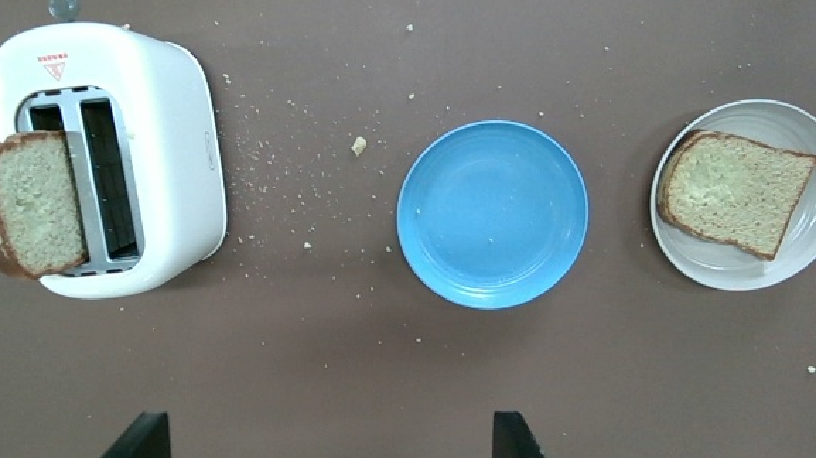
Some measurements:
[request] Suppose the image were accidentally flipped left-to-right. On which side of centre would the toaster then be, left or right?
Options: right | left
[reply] right
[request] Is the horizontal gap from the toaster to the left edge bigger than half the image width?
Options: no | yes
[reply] no
